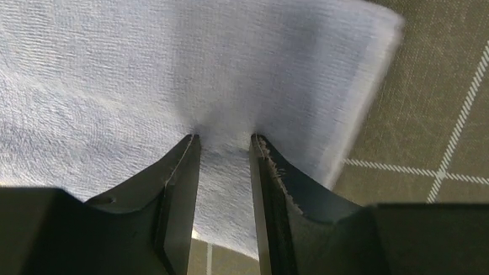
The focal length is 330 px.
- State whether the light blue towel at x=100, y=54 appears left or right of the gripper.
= left
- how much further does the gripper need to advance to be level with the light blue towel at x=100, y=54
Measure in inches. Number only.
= 1.1
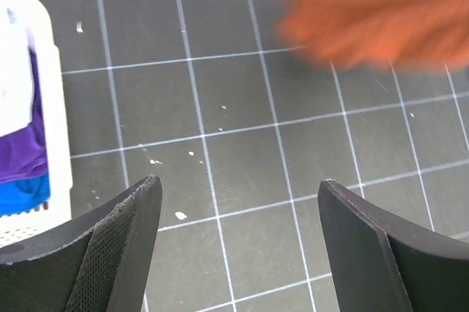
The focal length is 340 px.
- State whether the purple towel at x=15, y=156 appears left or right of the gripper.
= left
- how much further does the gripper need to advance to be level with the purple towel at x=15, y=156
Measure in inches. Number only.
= 5.3
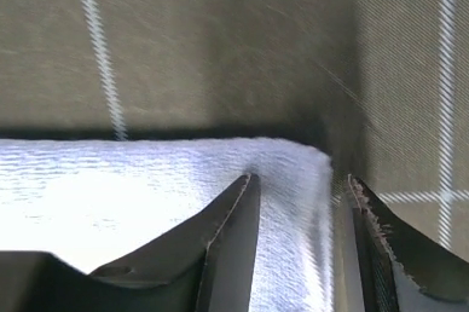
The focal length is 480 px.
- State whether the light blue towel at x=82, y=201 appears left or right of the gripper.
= left
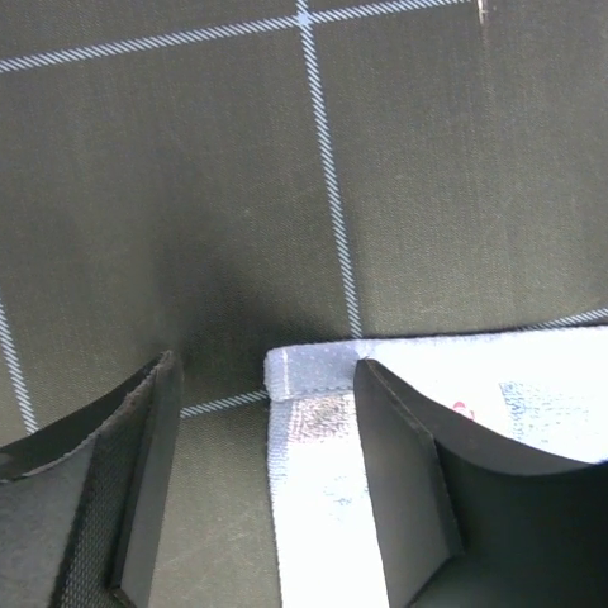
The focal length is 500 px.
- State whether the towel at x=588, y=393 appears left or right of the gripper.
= right
